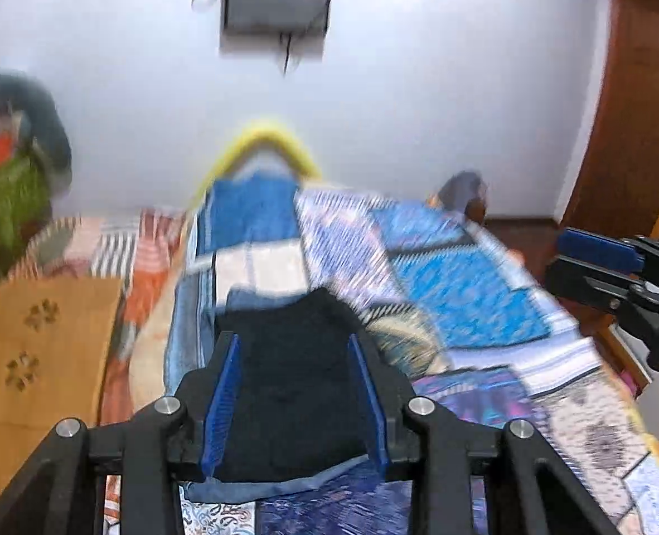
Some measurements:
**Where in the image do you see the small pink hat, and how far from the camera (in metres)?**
I can't spot any small pink hat.

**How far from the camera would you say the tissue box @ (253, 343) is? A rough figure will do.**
There isn't a tissue box in this view.

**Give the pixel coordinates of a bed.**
(463, 286)

